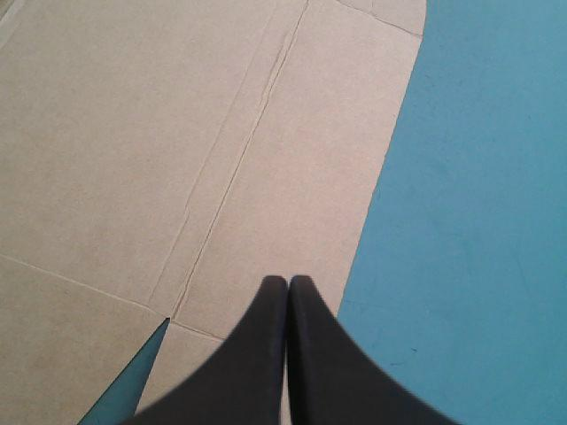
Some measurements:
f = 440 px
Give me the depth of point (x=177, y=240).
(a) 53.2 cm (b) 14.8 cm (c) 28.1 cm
c
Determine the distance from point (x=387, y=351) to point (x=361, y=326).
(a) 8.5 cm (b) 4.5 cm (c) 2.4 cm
c
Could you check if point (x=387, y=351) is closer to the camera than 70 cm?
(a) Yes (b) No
a
